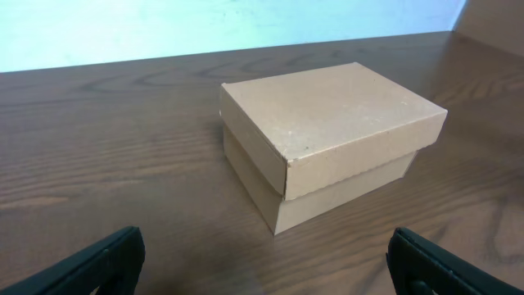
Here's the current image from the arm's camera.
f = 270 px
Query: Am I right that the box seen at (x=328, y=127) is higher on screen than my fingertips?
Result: yes
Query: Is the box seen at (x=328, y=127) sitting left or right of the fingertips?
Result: right
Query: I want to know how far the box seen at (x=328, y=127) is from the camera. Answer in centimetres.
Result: ~22.9 cm
